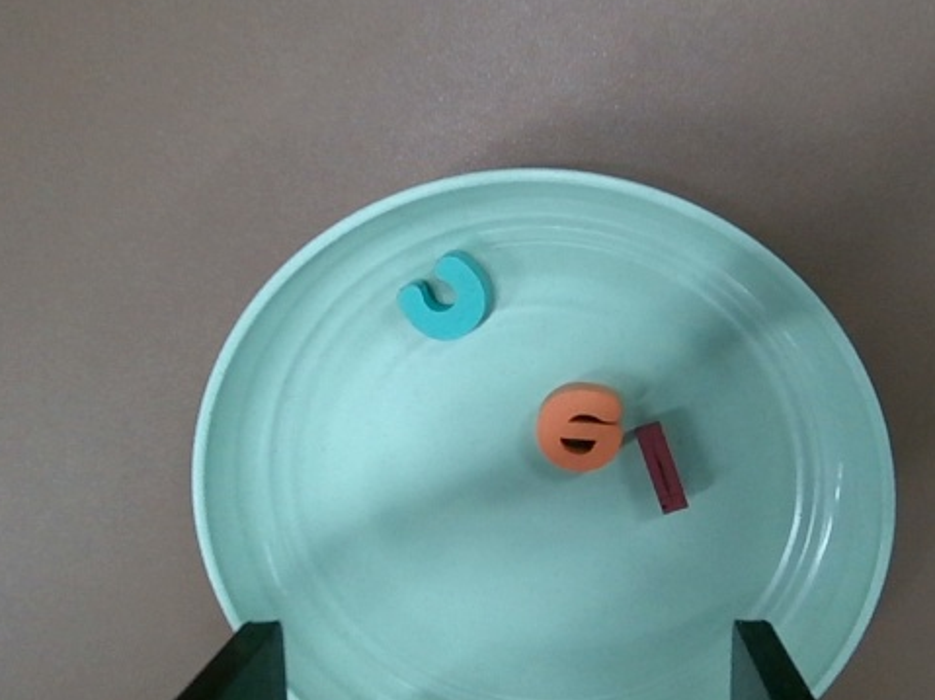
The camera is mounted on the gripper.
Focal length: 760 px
the pale mint-green round plate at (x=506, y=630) lateral offset relative to the gripper: Left: 6 millimetres.
the pale mint-green round plate axial distance ahead of gripper: 75 millimetres.
